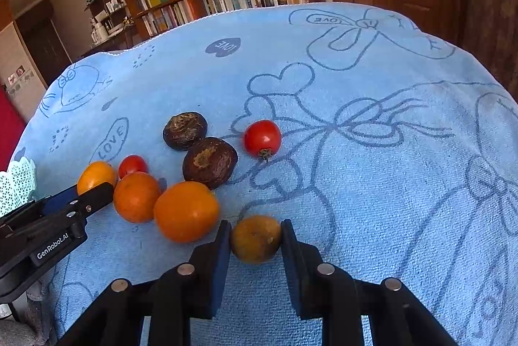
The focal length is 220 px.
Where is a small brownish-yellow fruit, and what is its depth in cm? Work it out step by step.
Position in the image: (256, 239)
Opposite edges: (256, 214), (256, 263)
Apparent size = 263 − 214 = 49 px
Real size ≈ 2.6 cm
Distance from the camera = focal length × real size / apparent size = 220 × 2.6 / 49 = 11.7 cm
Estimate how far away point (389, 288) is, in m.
0.062
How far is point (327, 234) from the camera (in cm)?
12.2
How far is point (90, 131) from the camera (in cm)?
27.0
